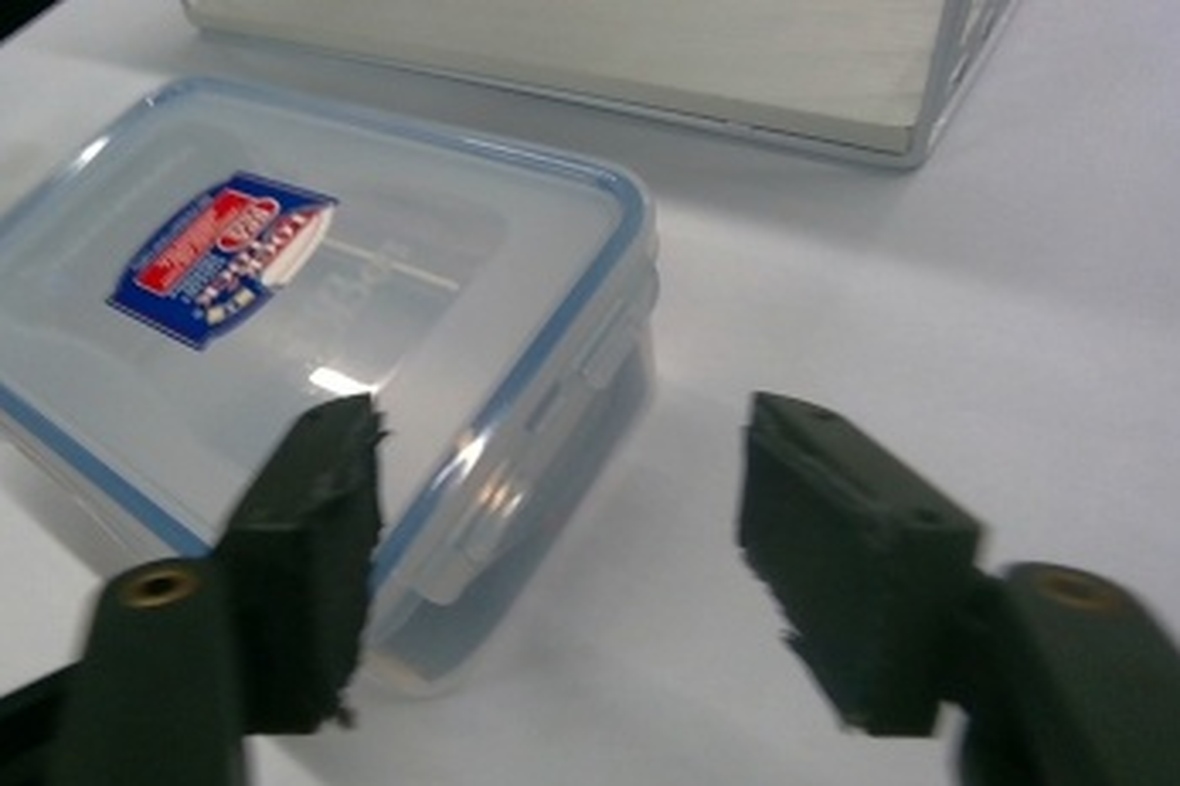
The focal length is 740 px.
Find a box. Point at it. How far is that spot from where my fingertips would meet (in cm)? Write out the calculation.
Where the fingertips would meet: at (557, 451), depth ~ 11.2 cm
Box: at (304, 321), depth ~ 17.0 cm
Forward = object depth - fingertip depth = 17.0 - 11.2 = 5.8 cm
Right of the fingertips ~ -5.3 cm
Down from the fingertips ~ -2.6 cm
Distance = sqrt(forward**2 + right**2 + down**2) = sqrt(5.8**2 + (-5.3)**2 + (-2.6)**2) = 8.3 cm
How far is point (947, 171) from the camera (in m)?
0.234
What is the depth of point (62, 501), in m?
0.257
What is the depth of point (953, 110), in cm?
24.4
